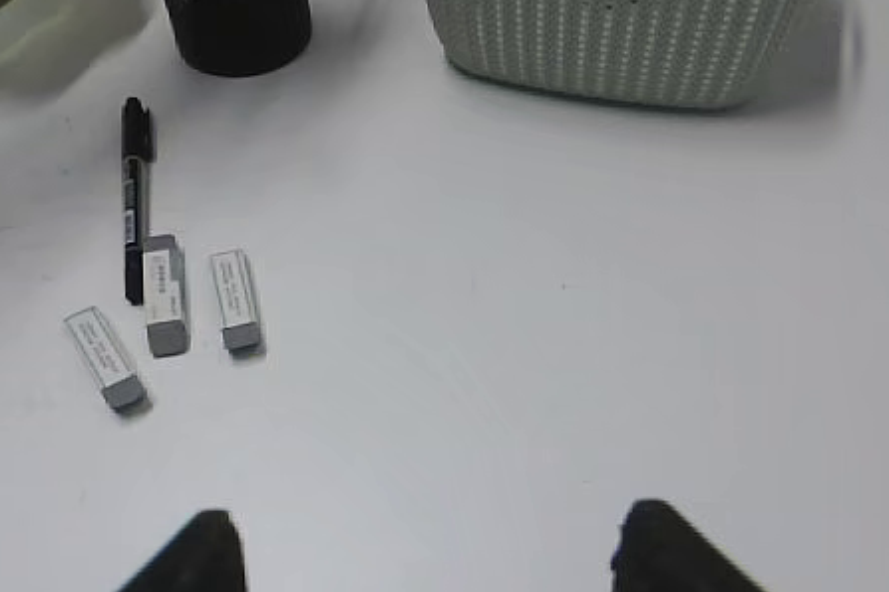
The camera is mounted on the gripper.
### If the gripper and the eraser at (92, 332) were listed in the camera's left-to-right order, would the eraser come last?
no

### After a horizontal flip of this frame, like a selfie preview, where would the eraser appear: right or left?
right

